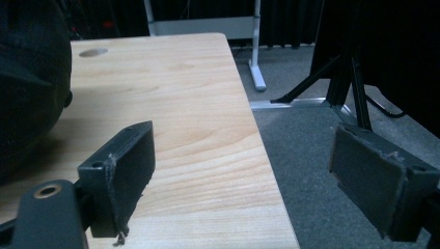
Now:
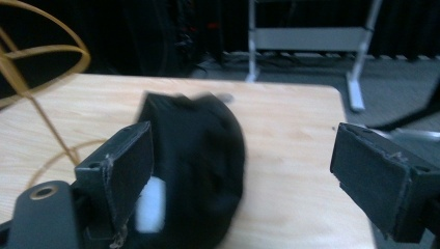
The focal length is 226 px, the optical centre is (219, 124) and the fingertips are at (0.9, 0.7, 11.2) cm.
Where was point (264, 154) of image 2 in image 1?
[138, 86]
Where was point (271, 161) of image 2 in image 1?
[146, 90]
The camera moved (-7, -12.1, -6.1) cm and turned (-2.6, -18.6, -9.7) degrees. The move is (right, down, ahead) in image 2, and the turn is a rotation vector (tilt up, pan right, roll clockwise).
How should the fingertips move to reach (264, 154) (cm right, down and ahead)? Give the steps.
Match in image 1: (138, 86)
Lens distortion: small
Corrected for the turn = (138, 86) rotated by (2.6, 18.6, 9.7) degrees = (222, 71)
Disparity in y = 71 − 154 = -83 px
Pixels from centre = 71 − 124 = -53 px
Depth = (focal length × move down − pixels from centre × move ahead) / disparity = (226 × (-12.1) − (-53) × (-6.1)) / (-83) = (-2734.6 − 323.3) / (-83) = -3057.9 / (-83) = 36.8 cm
Right of the camera = (x − centre x) × depth / focal length = (264 − 219) × 36.8 / 226 = 7.3 cm
Down from the camera = (y − centre y) × depth / focal length = (154 − 124) × 36.8 / 226 = 4.9 cm
Offset = (right, down, depth) − fingertips = (7.3, 4.9, 36.8) − (0.9, 0.7, 11.2) = (6.4, 4.2, 25.6) cm
Between the fingers? no
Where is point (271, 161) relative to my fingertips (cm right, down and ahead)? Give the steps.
Match in image 1: (146, 90)
Lens distortion: small
Corrected for the turn = (146, 90) rotated by (2.6, 18.6, 9.7) degrees = (228, 76)
Disparity in y = 76 − 161 = -85 px
Pixels from centre = 76 − 124 = -48 px
Depth = (focal length × move down − pixels from centre × move ahead) / disparity = (226 × (-12.1) − (-48) × (-6.1)) / (-85) = (-2734.6 − 292.8) / (-85) = -3027.4 / (-85) = 35.6 cm
Right of the camera = (x − centre x) × depth / focal length = (271 − 219) × 35.6 / 226 = 8.2 cm
Down from the camera = (y − centre y) × depth / focal length = (161 − 124) × 35.6 / 226 = 5.8 cm
Offset = (right, down, depth) − fingertips = (8.2, 5.8, 35.6) − (0.9, 0.7, 11.2) = (7.3, 5.1, 24.4) cm
Between the fingers? no
